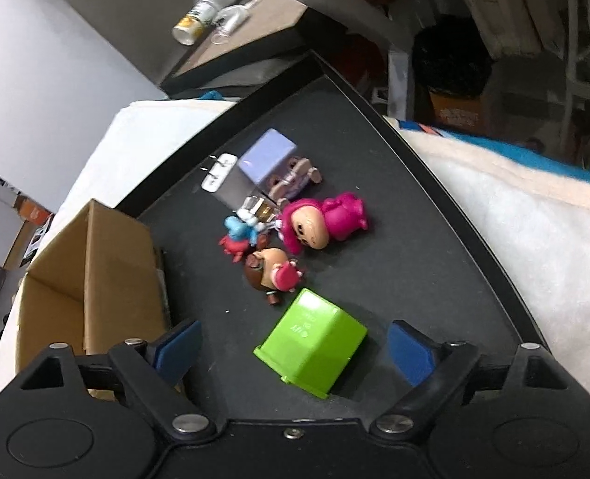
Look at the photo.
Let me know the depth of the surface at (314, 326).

187 millimetres

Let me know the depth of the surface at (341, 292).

241 millimetres

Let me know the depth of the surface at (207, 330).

283 millimetres

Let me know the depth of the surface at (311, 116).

331 millimetres

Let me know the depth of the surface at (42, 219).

1844 millimetres

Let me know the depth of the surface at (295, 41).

435 millimetres

